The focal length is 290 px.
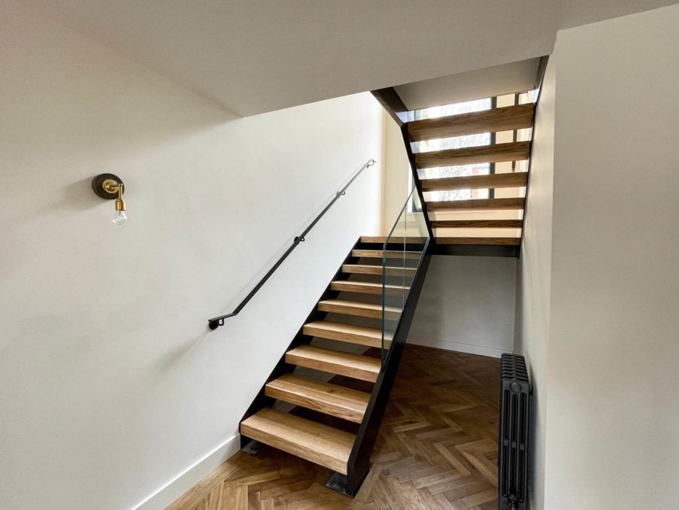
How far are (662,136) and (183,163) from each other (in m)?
2.23

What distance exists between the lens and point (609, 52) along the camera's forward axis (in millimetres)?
1047

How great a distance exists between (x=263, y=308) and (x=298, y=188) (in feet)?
3.68

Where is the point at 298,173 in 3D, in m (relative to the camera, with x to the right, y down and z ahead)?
(-0.37, -0.76, 2.73)

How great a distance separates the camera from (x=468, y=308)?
14.0 feet

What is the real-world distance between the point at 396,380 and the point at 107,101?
3.42 meters

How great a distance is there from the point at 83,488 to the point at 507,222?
137 inches

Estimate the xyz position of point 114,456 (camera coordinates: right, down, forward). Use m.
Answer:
(-1.09, 0.98, 1.52)

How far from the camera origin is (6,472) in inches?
47.2

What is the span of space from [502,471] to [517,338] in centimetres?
187

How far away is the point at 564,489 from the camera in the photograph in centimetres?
118

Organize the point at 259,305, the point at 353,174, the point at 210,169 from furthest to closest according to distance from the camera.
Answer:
the point at 353,174
the point at 259,305
the point at 210,169

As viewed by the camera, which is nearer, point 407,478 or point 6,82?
point 6,82

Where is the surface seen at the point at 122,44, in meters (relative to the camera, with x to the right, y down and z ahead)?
(-0.94, -0.93, 1.32)

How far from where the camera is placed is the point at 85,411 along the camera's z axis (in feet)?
4.60

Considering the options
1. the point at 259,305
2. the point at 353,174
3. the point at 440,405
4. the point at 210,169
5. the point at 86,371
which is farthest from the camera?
the point at 353,174

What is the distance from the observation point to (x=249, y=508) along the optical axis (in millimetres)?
1755

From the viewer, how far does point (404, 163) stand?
16.1 feet

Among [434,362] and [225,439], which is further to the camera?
[434,362]

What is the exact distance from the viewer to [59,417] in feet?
4.34

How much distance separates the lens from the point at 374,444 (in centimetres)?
224

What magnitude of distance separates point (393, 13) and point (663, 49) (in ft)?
3.24

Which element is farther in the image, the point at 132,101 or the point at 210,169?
the point at 210,169
